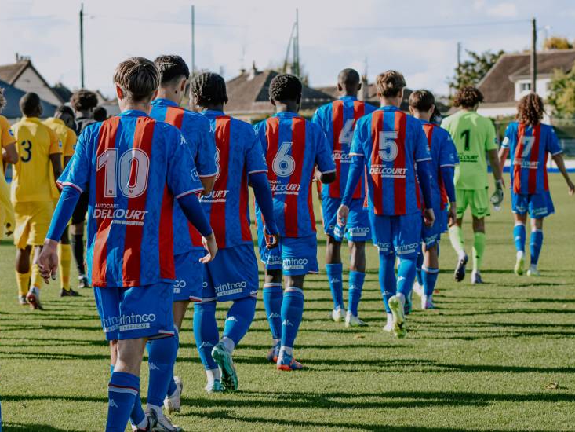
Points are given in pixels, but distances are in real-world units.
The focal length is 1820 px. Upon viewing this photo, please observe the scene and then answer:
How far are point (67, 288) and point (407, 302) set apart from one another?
4.95 m

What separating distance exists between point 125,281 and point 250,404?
281 centimetres

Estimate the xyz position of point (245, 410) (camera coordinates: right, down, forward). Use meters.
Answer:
(-0.25, 1.18, 11.05)

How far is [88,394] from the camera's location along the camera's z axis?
39.0 ft

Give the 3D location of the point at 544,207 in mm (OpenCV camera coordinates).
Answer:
(3341, -107, 23781)

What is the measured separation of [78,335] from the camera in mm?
16117

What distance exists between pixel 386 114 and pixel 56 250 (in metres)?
7.03

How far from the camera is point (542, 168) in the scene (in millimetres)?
23640

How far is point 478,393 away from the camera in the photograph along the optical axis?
39.1 ft

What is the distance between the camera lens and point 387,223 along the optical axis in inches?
615

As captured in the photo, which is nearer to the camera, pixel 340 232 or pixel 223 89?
pixel 223 89

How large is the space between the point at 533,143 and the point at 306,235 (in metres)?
10.8

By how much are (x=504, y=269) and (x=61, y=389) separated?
44.2 feet

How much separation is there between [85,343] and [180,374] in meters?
2.55

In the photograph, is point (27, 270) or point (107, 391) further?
point (27, 270)

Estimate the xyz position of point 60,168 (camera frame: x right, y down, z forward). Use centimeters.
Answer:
(-238, -50, 1910)

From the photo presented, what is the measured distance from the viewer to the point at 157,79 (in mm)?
9021

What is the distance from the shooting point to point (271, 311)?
13.8m

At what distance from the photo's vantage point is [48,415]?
10908 millimetres

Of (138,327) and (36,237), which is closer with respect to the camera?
(138,327)

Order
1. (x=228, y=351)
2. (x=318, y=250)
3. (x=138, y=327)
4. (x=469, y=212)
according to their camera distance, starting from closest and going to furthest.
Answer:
(x=138, y=327)
(x=228, y=351)
(x=318, y=250)
(x=469, y=212)

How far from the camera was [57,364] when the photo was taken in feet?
45.2

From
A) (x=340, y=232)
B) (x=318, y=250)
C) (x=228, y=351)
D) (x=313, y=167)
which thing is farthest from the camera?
(x=318, y=250)
